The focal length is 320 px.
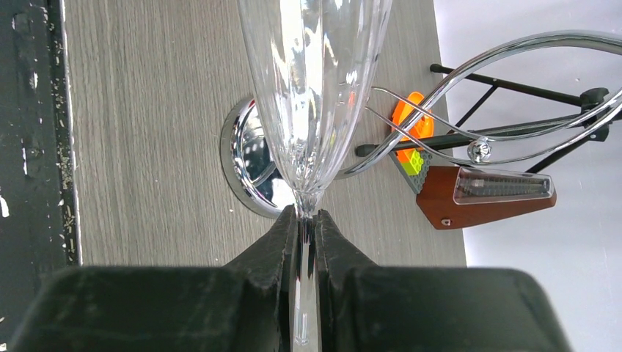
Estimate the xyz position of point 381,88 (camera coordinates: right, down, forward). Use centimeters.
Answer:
(11.9, -15.3, 54.5)

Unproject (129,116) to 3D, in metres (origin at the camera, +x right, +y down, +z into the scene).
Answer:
(-0.156, -0.051, 0.267)

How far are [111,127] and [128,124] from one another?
1.4 centimetres

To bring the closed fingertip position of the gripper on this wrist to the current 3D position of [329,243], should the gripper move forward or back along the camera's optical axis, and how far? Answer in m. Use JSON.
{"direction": "back", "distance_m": 0.054}

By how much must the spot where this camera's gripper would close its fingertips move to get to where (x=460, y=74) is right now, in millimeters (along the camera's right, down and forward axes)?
(111, -92, 81)

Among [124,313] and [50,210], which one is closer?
[124,313]

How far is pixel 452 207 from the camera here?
22.02 inches

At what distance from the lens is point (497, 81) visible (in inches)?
21.98

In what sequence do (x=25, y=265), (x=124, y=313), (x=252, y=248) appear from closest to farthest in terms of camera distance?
(x=124, y=313)
(x=252, y=248)
(x=25, y=265)

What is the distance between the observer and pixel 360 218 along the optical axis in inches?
18.49

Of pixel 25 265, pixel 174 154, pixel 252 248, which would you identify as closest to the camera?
pixel 252 248

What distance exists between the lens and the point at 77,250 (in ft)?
0.77

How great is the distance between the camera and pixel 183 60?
0.31m

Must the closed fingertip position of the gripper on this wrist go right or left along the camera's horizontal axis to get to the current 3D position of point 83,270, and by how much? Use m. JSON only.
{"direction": "left", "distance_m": 0.022}

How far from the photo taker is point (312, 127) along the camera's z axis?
0.315 feet

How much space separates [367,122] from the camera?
50.7 centimetres

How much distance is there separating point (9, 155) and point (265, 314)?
0.850ft

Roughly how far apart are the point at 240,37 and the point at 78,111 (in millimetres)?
183

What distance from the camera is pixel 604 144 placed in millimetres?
569

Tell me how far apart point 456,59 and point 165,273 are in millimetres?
838

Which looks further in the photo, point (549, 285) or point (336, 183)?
point (549, 285)

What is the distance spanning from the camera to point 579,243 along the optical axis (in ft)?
1.97

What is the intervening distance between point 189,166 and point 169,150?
23 mm

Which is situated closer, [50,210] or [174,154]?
[50,210]

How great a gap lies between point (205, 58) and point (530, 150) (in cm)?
65.1

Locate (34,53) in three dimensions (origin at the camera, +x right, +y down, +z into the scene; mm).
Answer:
(-201, -90, 228)

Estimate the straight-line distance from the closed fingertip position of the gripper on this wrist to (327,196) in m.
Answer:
0.28
